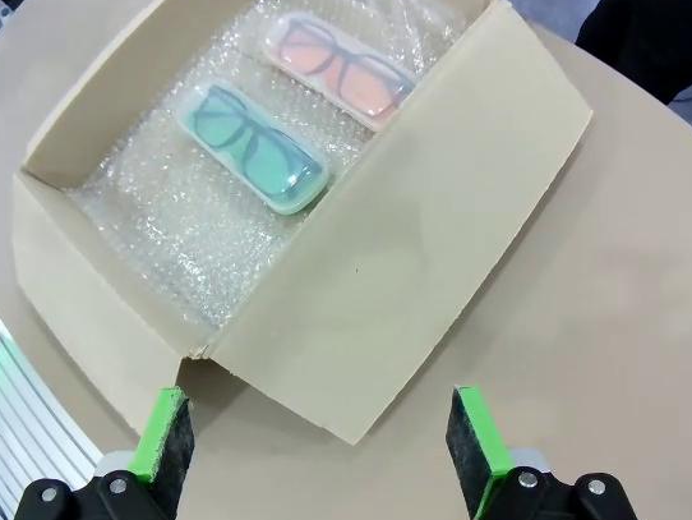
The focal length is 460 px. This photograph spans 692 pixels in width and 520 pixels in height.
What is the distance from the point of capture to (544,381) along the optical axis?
0.329m

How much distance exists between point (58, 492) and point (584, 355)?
35.7 centimetres

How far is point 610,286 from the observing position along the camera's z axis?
33.7cm

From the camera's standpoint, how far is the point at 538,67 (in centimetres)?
32.3

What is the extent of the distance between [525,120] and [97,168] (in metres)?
0.394

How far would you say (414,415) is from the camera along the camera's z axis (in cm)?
33.8

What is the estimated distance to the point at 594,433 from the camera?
1.023 feet

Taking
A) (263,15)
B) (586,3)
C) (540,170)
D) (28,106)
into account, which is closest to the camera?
(540,170)

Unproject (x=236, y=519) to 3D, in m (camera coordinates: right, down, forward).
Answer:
(-0.093, 0.217, 0.338)

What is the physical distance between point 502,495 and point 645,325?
32.1 centimetres

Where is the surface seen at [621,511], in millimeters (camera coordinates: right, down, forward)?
(60, 54, 76)

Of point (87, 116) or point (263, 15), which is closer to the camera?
point (87, 116)

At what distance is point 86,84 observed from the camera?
1.136ft

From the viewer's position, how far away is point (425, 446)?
331 mm

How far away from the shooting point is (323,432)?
345mm

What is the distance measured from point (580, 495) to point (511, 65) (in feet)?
1.030

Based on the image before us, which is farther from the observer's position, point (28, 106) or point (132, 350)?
point (28, 106)

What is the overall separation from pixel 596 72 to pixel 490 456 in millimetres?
426

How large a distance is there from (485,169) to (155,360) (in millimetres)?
263

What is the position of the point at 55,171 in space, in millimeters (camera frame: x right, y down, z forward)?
(-274, -86, 370)

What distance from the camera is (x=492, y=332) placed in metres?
0.344

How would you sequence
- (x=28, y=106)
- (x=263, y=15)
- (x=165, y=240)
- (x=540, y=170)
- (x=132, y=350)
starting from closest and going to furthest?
(x=132, y=350) < (x=540, y=170) < (x=165, y=240) < (x=263, y=15) < (x=28, y=106)

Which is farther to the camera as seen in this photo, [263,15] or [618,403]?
[263,15]
